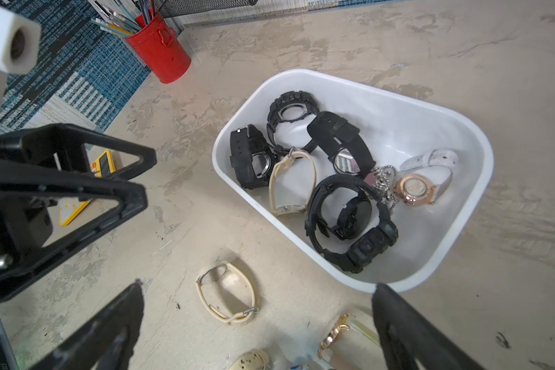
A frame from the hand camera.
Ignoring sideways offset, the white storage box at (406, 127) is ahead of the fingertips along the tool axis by 171 mm.
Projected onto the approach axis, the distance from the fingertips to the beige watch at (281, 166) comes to 194 mm.
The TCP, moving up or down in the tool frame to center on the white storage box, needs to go 15 mm up.
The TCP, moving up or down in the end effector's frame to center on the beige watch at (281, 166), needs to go 38 mm down.
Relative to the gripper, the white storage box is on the right.
